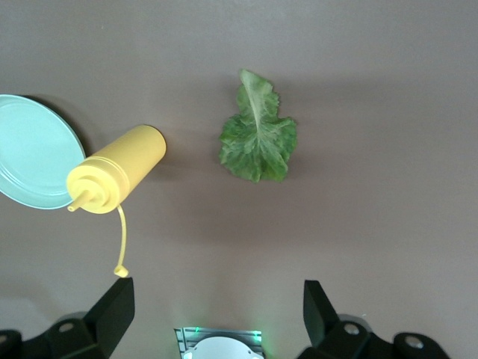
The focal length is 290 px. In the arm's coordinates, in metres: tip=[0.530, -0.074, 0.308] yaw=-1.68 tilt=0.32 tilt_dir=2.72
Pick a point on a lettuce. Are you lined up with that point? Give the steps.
Lettuce: at (258, 139)
Going straight down, the gripper lands at: (250, 140)
Error right in the image ≈ 0.012 m
Error up in the image ≈ 0.002 m
Image right, in the arm's axes = (cos(yaw), sin(yaw)) = (cos(-1.68), sin(-1.68)) = (-0.109, -0.994)
Image up, in the arm's axes = (-sin(yaw), cos(yaw)) = (0.994, -0.109)
Move = error right × image right + error up × image up = 0.012 × (-0.109, -0.994) + 0.002 × (0.994, -0.109) = (0.001, -0.012) m
Target = tip + move = (0.530, -0.074) + (0.001, -0.012) = (0.531, -0.086) m
Length of the move = √(0.001² + (-0.012)²) = 0.012 m
Lined up (within 0.02 m)? 0.012 < 0.02, so yes
